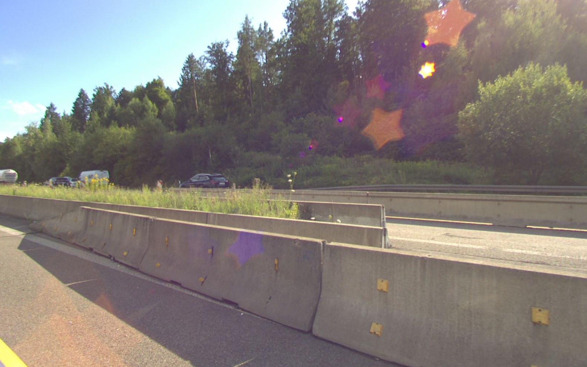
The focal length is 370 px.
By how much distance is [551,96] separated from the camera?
21.5 metres

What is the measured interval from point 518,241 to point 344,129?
37.7 metres

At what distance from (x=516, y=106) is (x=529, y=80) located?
201cm

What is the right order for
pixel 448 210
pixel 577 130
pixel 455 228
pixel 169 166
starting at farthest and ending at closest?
pixel 169 166 → pixel 577 130 → pixel 448 210 → pixel 455 228

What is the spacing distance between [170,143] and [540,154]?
4236 centimetres

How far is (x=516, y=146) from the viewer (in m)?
21.4

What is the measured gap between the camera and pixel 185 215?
7.21 m

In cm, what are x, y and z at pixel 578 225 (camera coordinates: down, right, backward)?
(95, 664, -897)

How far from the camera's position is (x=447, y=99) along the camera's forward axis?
42434mm

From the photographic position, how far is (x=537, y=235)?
8.15 meters

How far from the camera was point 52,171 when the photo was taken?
245 ft

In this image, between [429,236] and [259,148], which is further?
[259,148]

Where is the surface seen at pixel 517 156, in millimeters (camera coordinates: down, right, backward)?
(-1536, 12887, -21807)

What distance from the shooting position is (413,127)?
128 feet

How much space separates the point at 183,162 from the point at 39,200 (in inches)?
1331

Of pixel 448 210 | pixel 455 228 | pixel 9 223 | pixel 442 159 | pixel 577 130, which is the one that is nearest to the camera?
pixel 455 228

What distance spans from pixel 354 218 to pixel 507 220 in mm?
5317

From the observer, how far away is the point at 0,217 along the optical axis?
14.8 meters

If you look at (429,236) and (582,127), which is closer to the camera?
(429,236)

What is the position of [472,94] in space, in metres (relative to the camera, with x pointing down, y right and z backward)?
(-9.17, 18.75, -39.35)

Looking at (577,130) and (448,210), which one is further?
(577,130)

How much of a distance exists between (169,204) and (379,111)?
44793 millimetres

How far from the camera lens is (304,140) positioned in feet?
119
